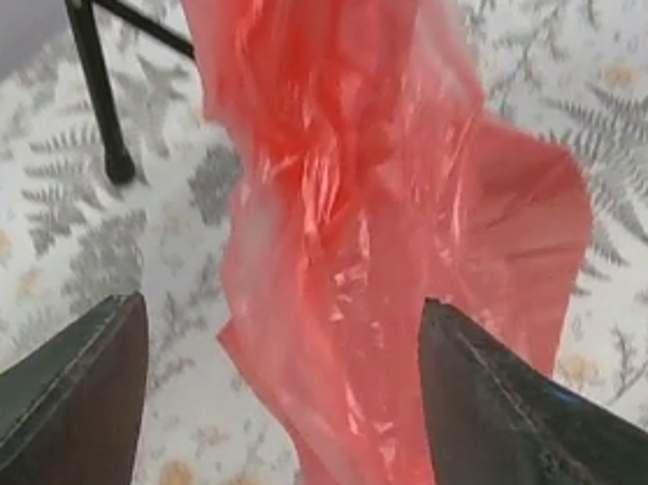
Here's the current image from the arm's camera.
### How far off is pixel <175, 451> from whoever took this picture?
About 19.1 inches

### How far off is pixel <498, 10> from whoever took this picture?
About 22.4 inches

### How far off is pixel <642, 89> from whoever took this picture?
About 20.4 inches

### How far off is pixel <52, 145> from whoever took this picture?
About 23.8 inches

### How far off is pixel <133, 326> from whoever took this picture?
About 5.4 inches

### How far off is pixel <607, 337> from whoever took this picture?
About 18.1 inches

